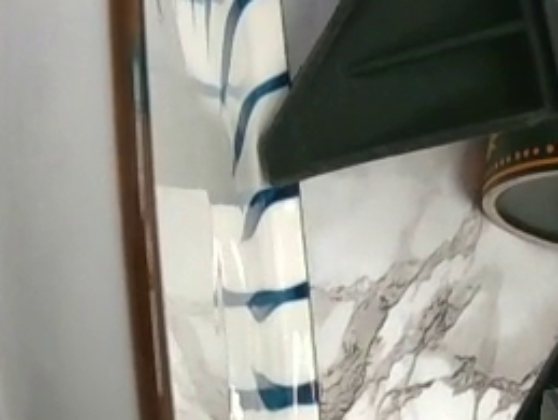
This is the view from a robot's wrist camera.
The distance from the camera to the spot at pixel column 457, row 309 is 30.9 cm.
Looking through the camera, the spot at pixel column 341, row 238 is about 27.3 cm away.
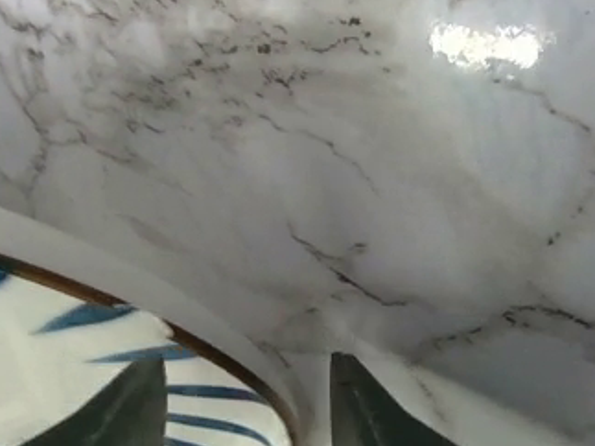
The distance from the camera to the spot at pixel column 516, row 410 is 13.9 cm.
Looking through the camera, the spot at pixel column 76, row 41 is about 17.6 cm away.
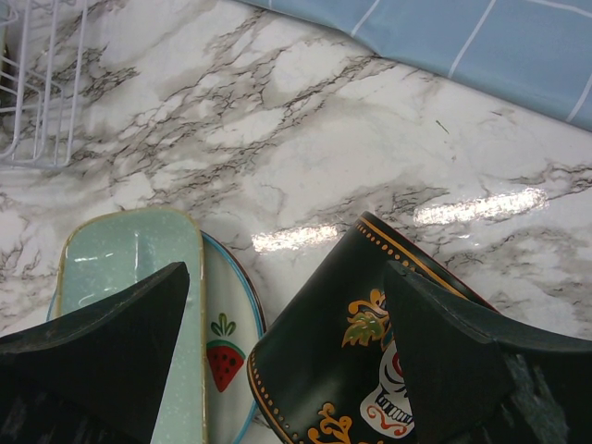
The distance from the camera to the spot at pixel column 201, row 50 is 33.6 cm.
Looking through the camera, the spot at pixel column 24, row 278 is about 36.8 cm away.
